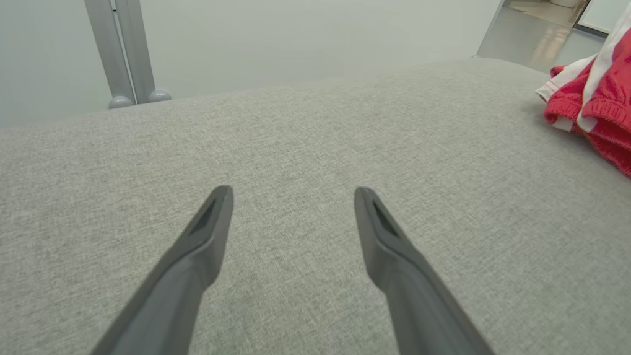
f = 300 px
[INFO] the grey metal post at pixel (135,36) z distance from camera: 45.8 centimeters.
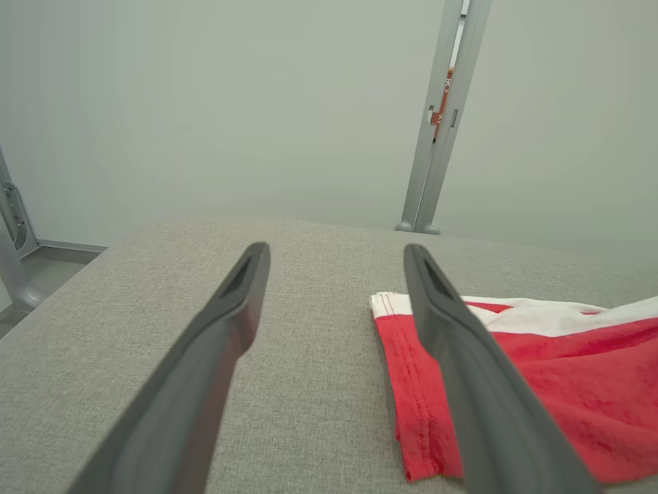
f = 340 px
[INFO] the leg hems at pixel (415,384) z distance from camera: 21.8 centimeters.
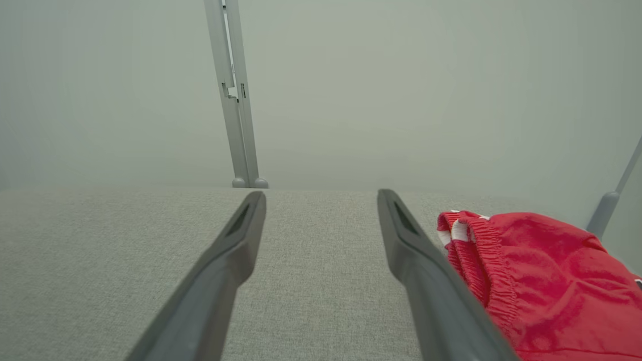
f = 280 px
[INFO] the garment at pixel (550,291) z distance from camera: 21.5 centimeters.
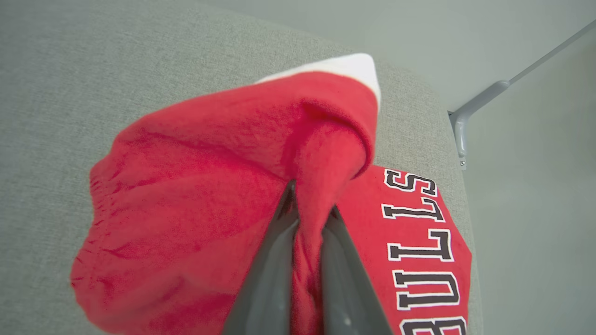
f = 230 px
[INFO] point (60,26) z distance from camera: 20.5 centimeters.
